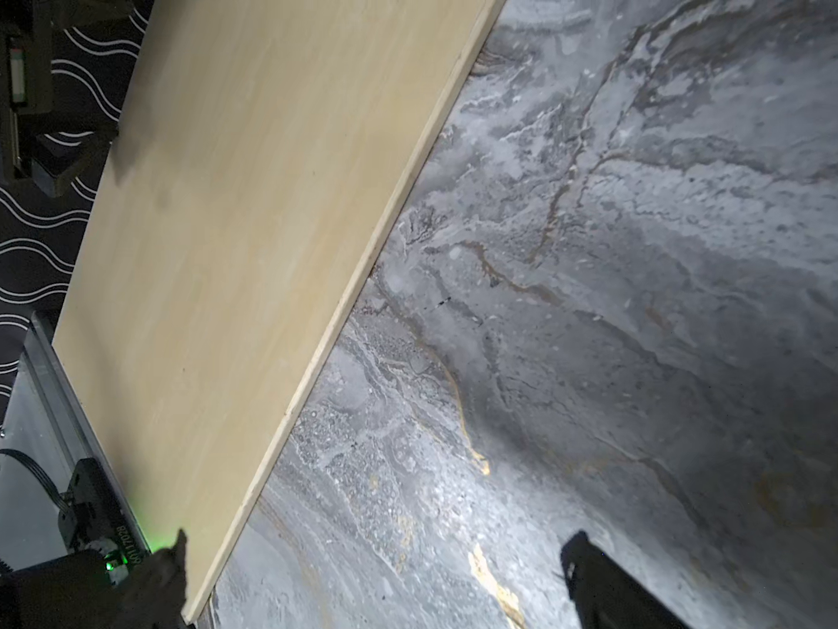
Question: how far left right up down to get on the thin plywood board near (290,101)
Answer: 5.3 cm to the left, 10.3 cm up

Question: i need the depth for the thin plywood board near (290,101)
Answer: 22.2 cm

